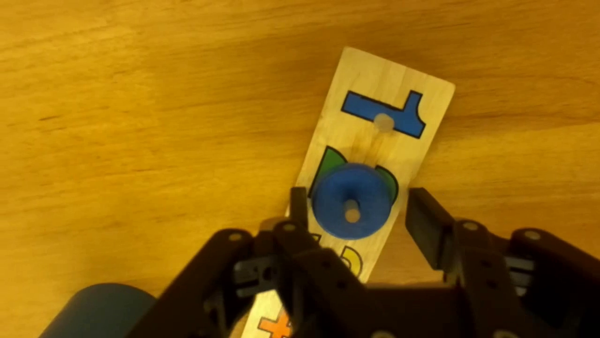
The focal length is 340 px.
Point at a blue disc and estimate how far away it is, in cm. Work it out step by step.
Location: (355, 183)
Edges: (317, 220), (386, 185)
Apparent span = sqrt((386 - 317)^2 + (220 - 185)^2) = 77 px
Physical span ≈ 3.7 cm
Depth = focal length * physical span / apparent span = 340 * 3.7 / 77 = 16.3 cm
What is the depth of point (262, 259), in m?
0.113
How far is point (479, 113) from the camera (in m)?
0.172
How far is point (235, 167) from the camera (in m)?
0.188
